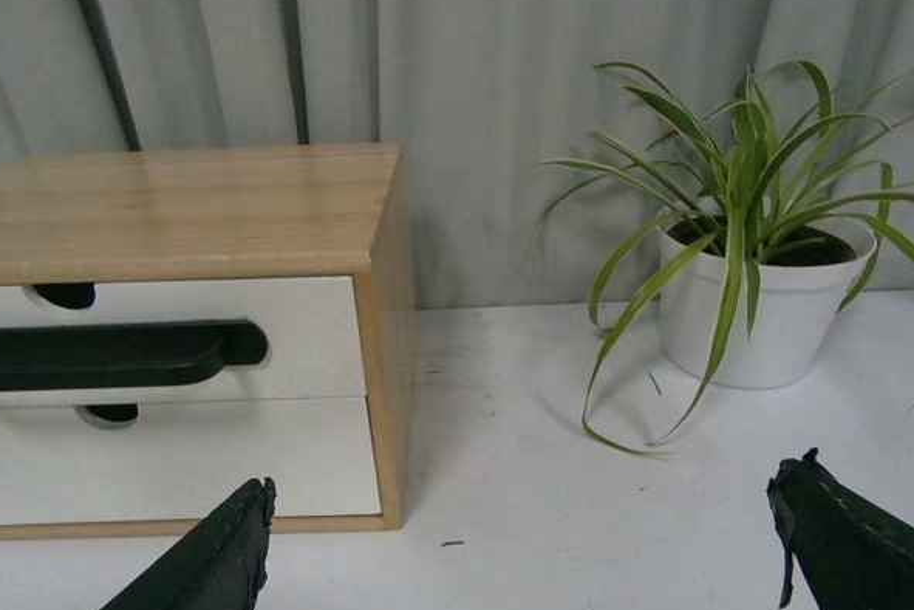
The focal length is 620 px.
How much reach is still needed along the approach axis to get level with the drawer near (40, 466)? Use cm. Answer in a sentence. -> To be level with the drawer near (40, 466), the gripper must still advance 23.5 centimeters.
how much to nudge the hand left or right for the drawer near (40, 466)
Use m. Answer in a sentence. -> The left/right gap between the gripper fingers and the drawer near (40, 466) measures 0.280 meters left.
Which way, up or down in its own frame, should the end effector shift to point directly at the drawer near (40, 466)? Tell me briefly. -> Go down.
